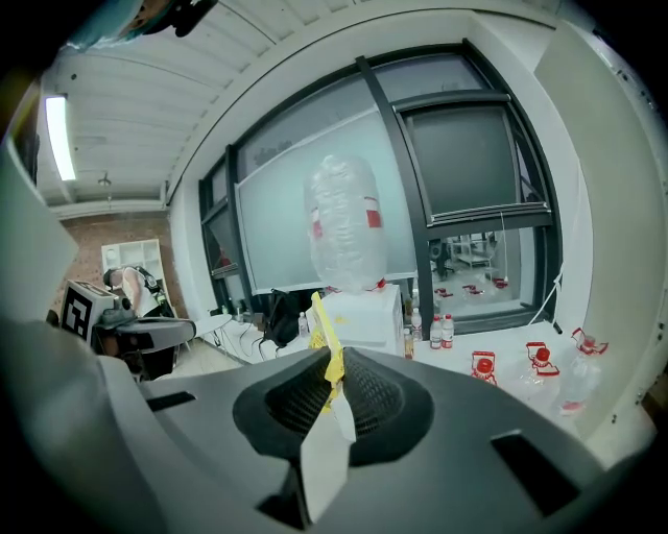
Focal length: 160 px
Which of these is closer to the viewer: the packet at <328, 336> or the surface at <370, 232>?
packet at <328, 336>

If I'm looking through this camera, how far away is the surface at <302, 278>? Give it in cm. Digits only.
138.1

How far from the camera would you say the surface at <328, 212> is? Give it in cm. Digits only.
48.1

